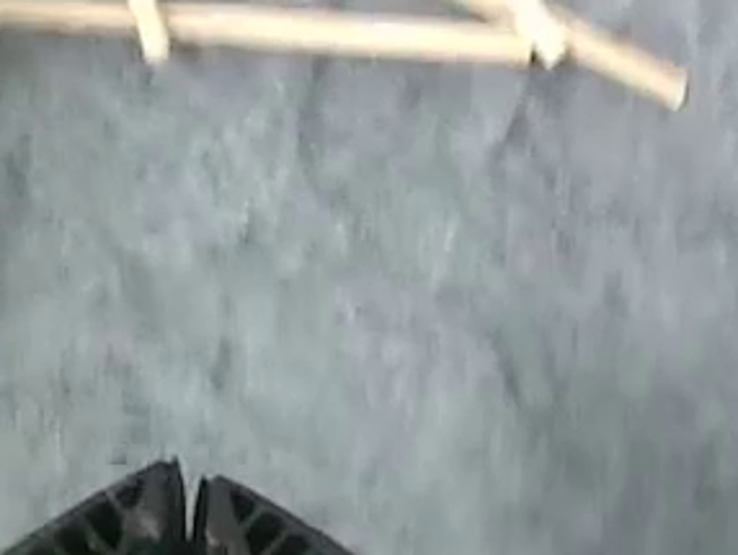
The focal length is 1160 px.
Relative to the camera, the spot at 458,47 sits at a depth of 0.258 metres.
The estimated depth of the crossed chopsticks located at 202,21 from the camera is 0.253 metres.
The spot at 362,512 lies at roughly 0.246 metres from the camera.
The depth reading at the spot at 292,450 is 0.246 metres.
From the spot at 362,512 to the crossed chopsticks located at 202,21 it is 0.111 metres.
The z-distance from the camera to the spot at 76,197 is 0.247 metres.
